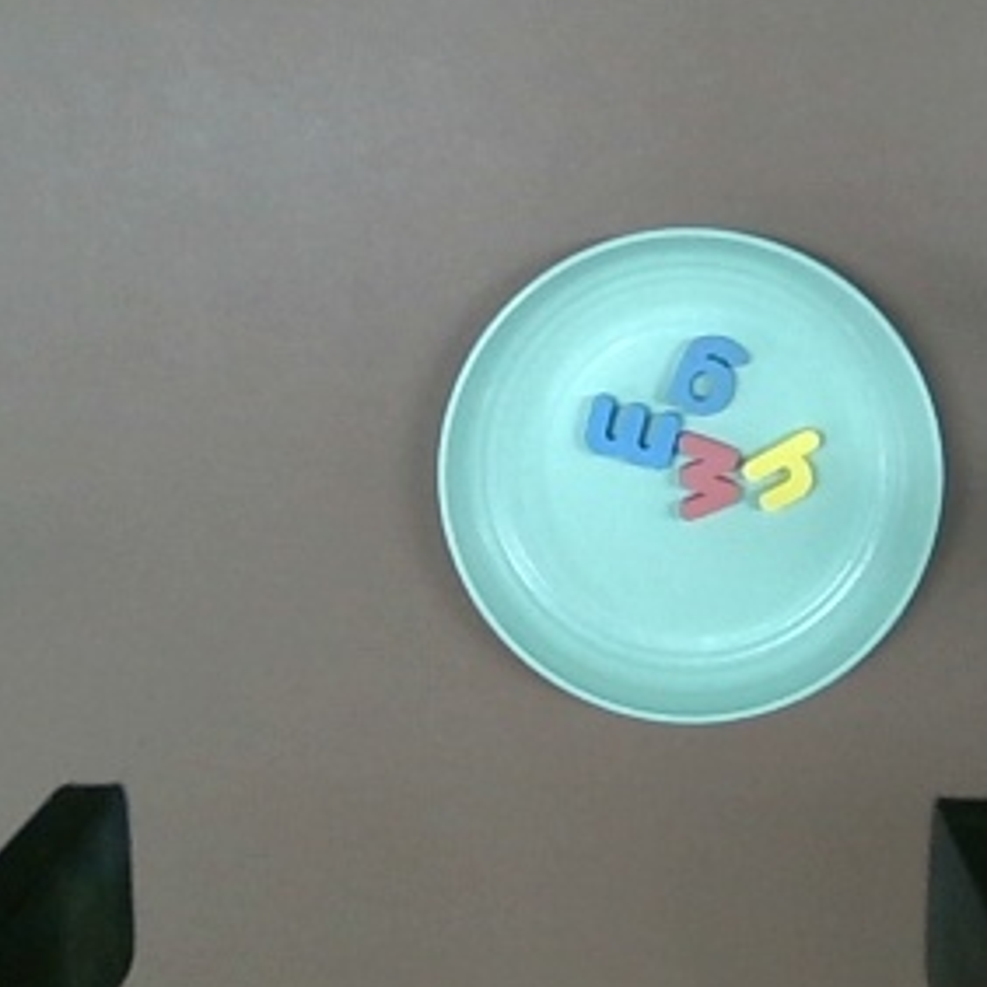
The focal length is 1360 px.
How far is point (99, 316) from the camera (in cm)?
56.9
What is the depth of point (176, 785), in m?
0.591
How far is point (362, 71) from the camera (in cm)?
55.3
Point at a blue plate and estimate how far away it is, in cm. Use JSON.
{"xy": [589, 421], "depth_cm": 55.5}
